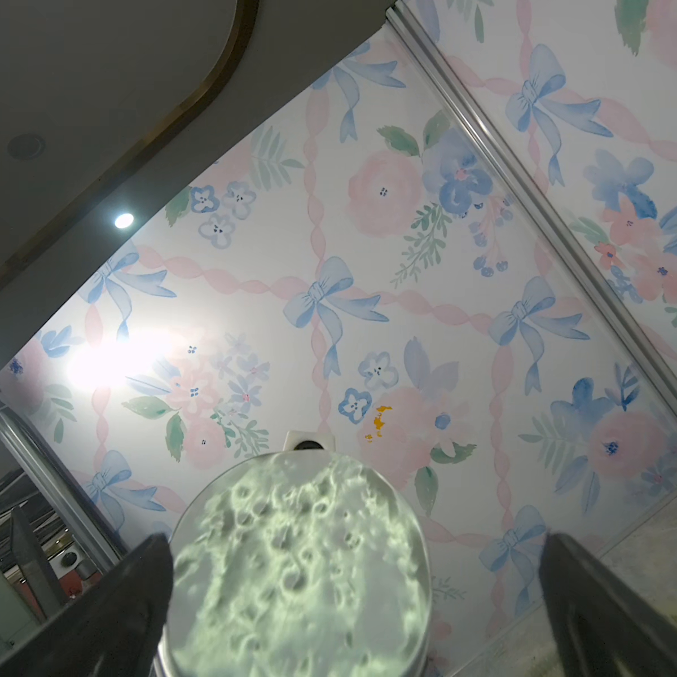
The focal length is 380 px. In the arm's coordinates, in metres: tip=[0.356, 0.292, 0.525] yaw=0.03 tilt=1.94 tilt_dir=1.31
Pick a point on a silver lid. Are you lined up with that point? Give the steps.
Silver lid: at (299, 563)
Going straight down, the gripper lands at: (416, 626)
Gap right in the picture ≈ -0.021 m
Gap up in the picture ≈ 0.012 m
Picture right, in the arm's axes = (cos(yaw), sin(yaw)) = (cos(0.03), sin(0.03)) = (1.000, 0.030)
Picture up, in the arm's axes = (-sin(yaw), cos(yaw)) = (-0.030, 1.000)
Move = gap right × picture right + gap up × picture up = -0.021 × (1.000, 0.030) + 0.012 × (-0.030, 1.000) = (-0.021, 0.011) m
Goal = tip + move = (0.356, 0.292) + (-0.021, 0.011) = (0.335, 0.303) m
Distance to move = √((-0.021)² + 0.011²) = 0.024 m
Lined up (within 0.02 m)? 0.024 ≥ 0.02, so no
